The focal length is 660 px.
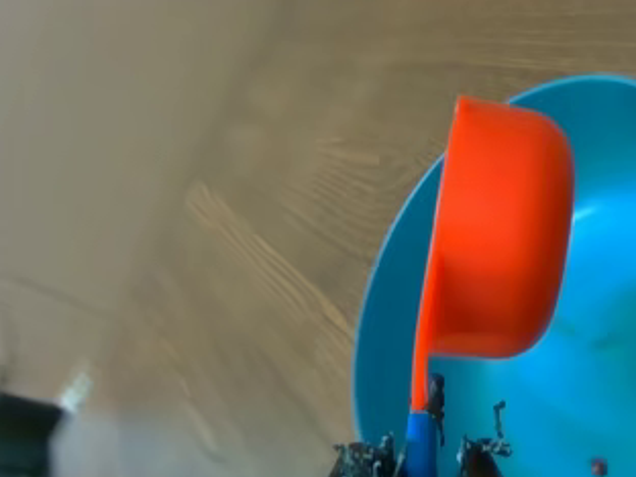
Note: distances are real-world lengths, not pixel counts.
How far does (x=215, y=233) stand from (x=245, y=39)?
1.033 ft

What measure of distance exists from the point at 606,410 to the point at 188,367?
52.3cm

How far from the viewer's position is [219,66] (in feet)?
3.15

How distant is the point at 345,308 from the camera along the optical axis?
1.639ft

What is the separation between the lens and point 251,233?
2.328ft

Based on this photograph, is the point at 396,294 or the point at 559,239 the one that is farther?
the point at 396,294

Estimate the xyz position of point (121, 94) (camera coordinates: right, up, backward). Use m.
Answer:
(-0.251, 0.189, -0.929)

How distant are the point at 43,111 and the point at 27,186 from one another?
0.328ft

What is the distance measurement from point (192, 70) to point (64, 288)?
348mm

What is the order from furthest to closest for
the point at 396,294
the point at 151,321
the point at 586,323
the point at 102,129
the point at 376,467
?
the point at 102,129, the point at 151,321, the point at 396,294, the point at 586,323, the point at 376,467

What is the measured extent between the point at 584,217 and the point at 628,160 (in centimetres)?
4.0

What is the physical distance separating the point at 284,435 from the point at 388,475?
0.44 metres

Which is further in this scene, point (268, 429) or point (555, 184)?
point (268, 429)

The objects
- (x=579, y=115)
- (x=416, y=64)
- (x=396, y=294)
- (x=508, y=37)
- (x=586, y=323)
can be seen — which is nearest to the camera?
(x=579, y=115)

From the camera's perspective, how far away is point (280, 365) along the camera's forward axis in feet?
1.79

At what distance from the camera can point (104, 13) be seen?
891mm

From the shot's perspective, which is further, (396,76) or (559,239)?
(396,76)

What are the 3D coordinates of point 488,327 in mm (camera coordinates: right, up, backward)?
(32, -17, -122)

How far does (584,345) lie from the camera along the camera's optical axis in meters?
0.26

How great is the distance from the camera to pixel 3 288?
0.96 meters

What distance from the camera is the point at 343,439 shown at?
0.44 meters

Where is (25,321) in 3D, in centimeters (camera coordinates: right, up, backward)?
(-38.8, -11.2, -98.0)

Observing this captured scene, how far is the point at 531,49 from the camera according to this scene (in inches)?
17.21
